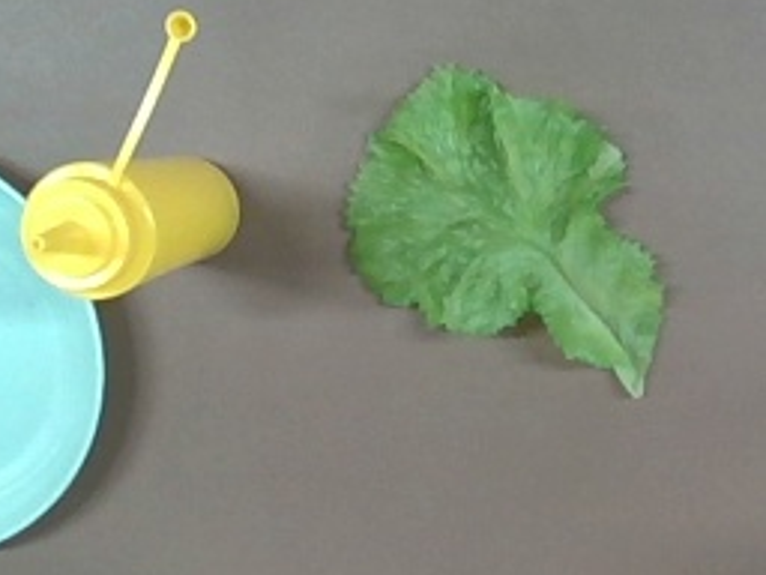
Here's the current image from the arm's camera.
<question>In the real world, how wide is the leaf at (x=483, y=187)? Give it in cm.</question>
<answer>About 14.0 cm, judging by the image.</answer>
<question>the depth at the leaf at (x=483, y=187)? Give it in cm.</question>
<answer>52.5 cm or so.</answer>
